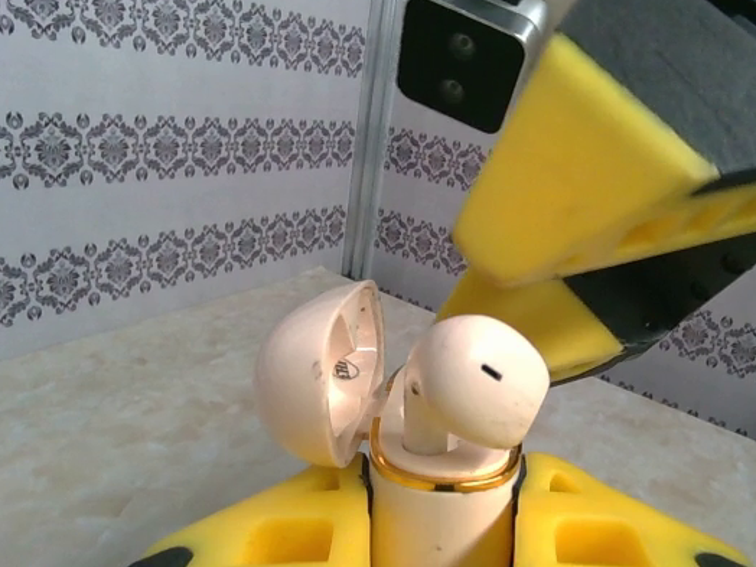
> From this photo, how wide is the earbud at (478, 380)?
0.7 inches.
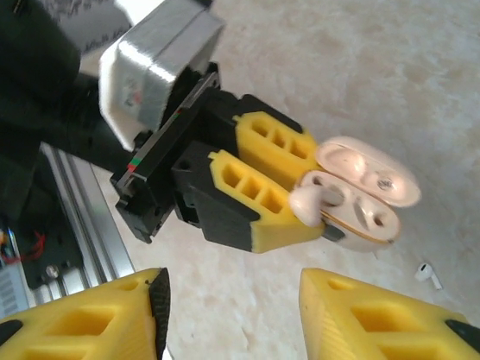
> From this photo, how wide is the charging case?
1.9 inches.
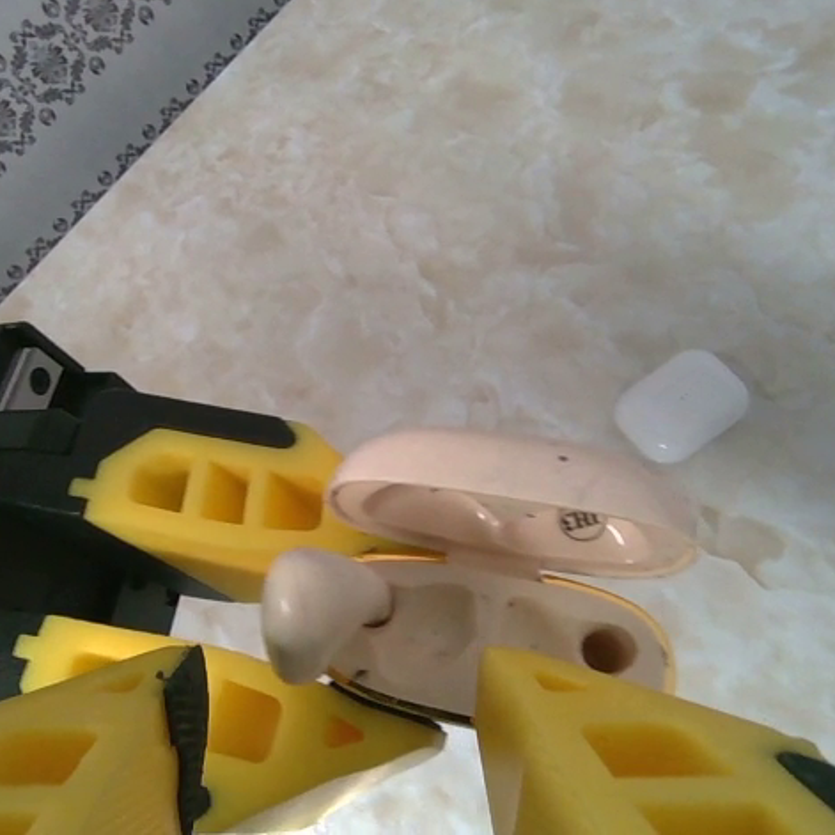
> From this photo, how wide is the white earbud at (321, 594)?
0.7 inches.
